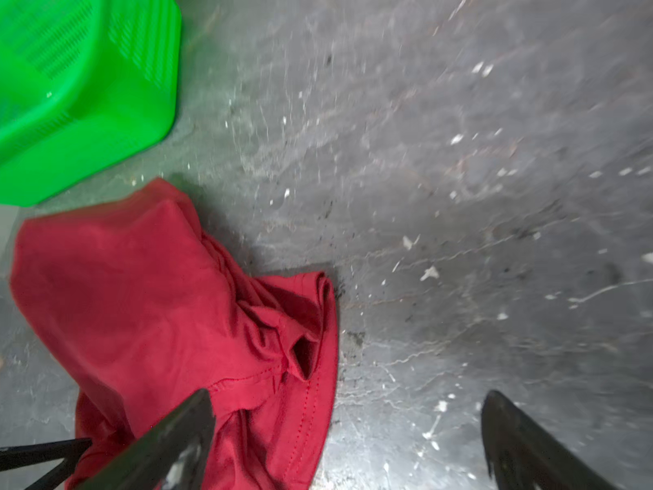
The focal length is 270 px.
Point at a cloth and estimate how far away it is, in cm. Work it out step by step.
Location: (143, 307)
Edges: (36, 333), (337, 335)
Size in pixels = √((337 − 36)² + (335 − 333)²) = 301 px
True size ≈ 20.5 cm
Depth = focal length × true size ÷ size in pixels = 270 × 20.5 ÷ 301 = 18.4 cm
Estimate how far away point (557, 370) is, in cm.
14.4
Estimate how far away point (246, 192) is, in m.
0.251
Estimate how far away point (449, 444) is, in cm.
15.4
